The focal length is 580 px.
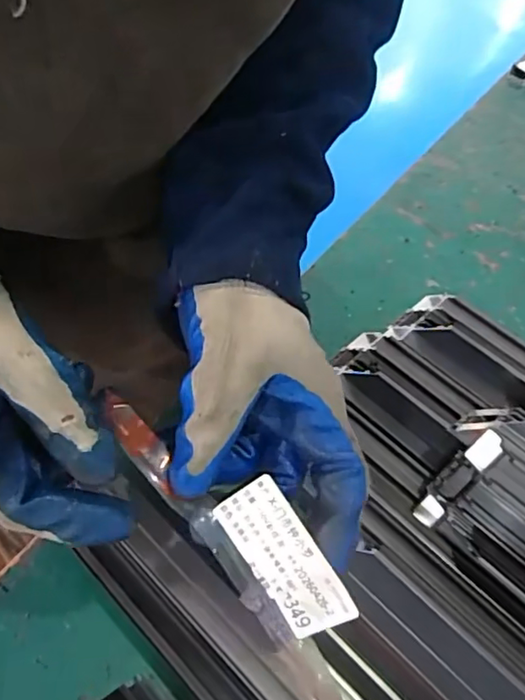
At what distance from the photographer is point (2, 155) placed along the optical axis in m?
0.209

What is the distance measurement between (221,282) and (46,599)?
0.773ft

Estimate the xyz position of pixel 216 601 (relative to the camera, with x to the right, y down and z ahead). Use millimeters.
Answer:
(-24, 128, 285)

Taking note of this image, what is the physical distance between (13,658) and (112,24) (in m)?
0.326

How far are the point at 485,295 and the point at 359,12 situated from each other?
0.310 m

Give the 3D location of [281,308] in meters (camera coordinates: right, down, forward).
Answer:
(0.006, -0.017, 0.253)

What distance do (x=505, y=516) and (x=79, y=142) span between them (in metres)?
0.306

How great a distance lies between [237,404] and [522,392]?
0.289 metres

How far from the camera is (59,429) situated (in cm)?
23.2

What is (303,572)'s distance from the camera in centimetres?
24.2

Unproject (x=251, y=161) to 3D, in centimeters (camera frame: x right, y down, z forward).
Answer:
(-0.7, -8.2, 26.4)

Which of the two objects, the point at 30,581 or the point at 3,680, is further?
the point at 30,581

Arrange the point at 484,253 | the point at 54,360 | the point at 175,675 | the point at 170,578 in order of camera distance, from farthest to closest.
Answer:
the point at 484,253
the point at 175,675
the point at 170,578
the point at 54,360

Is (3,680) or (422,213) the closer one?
(3,680)

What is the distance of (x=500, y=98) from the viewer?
0.773 m

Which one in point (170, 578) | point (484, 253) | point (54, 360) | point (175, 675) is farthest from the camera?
point (484, 253)

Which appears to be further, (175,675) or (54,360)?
(175,675)

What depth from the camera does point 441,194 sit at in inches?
24.98

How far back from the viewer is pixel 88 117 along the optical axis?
8.34 inches

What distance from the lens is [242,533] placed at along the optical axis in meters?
0.247

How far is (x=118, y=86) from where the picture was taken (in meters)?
0.209

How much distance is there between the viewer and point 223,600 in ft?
0.936

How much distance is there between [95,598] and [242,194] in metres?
0.255
